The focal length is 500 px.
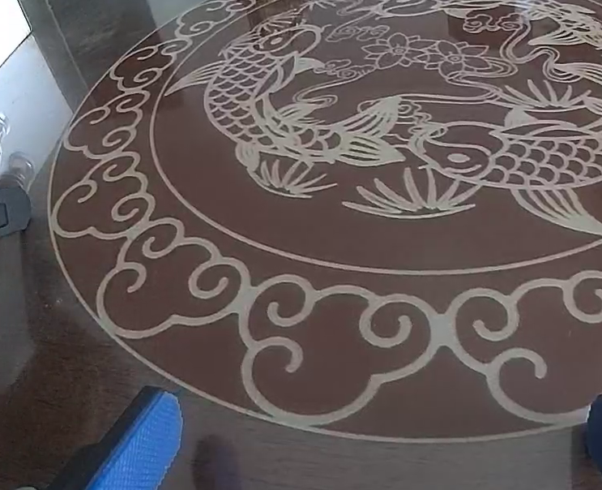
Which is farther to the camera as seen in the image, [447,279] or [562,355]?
[447,279]

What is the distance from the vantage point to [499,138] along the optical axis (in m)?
0.17

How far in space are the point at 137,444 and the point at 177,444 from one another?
2.3 centimetres

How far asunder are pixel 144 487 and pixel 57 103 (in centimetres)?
25.4

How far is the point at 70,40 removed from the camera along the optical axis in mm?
343

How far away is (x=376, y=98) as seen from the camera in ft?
0.67

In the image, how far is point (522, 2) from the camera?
0.797 feet

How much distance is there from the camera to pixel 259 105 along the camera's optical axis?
0.22m

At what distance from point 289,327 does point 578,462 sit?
0.288ft

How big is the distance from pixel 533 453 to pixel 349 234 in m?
0.09

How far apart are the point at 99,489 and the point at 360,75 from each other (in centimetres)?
19.5

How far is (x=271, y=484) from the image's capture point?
11.7 centimetres

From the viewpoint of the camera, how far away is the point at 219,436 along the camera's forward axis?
0.419 feet

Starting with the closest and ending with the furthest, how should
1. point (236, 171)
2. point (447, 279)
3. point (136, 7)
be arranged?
point (447, 279), point (236, 171), point (136, 7)

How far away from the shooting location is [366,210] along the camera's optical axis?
0.543 ft

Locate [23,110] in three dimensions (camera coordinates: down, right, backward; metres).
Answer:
(-0.086, -0.184, -0.284)

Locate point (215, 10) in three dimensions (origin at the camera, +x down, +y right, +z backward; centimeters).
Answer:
(-15.4, -6.1, -30.4)

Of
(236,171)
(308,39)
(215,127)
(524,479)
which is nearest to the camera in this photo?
(524,479)

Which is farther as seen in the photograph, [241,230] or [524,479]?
[241,230]

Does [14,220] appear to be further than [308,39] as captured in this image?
No

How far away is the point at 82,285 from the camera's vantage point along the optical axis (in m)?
0.17

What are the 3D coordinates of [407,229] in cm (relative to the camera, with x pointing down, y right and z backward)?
(-0.5, 3.4, -15.7)

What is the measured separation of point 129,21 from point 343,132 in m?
0.23
